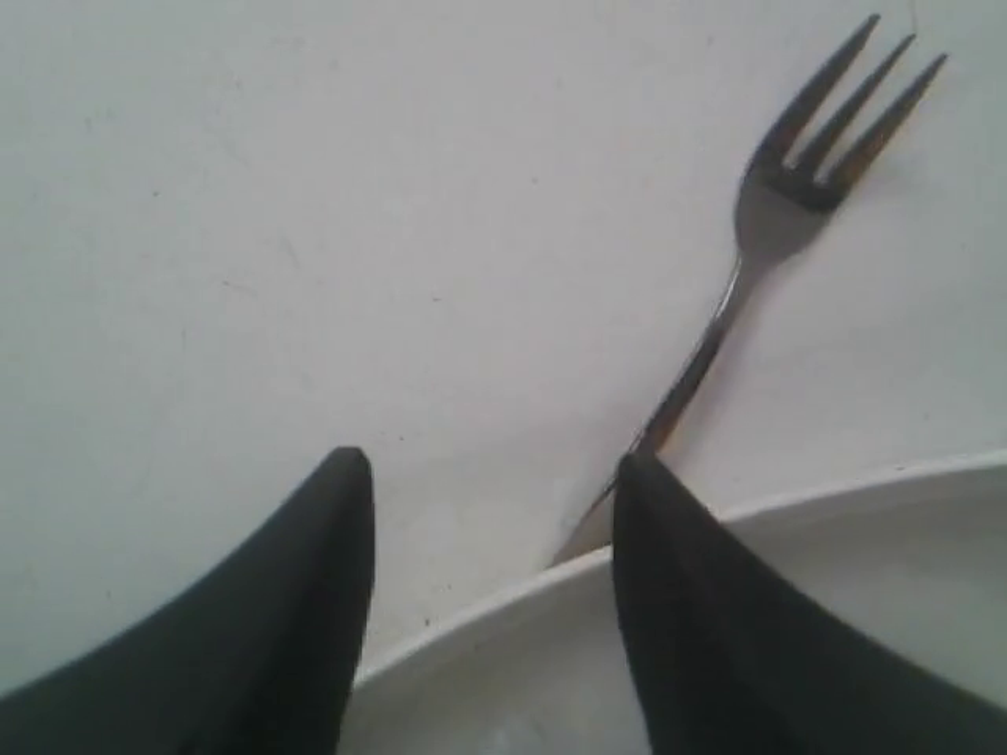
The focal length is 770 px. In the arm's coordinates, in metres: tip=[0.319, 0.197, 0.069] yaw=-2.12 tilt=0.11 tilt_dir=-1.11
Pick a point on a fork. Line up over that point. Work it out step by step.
Fork: at (730, 299)
Going straight down, the gripper lands at: (482, 415)
Gap right in the image: about 0.055 m
Gap up in the image: about 0.028 m
Image right, in the arm's axes = (cos(yaw), sin(yaw)) = (cos(-2.12), sin(-2.12)) = (-0.522, -0.853)
Image up, in the arm's axes = (-sin(yaw), cos(yaw)) = (0.853, -0.522)
Move = gap right * image right + gap up * image up = 0.055 * (-0.522, -0.853) + 0.028 * (0.853, -0.522) = (-0.005, -0.062) m
New position = tip + move = (0.319, 0.197) + (-0.005, -0.062) = (0.314, 0.135) m
Distance to move = sqrt((-0.005)^2 + (-0.062)^2) = 0.062 m
Lined up before moving (within 0.02 m)? 0.062 >= 0.02, so no
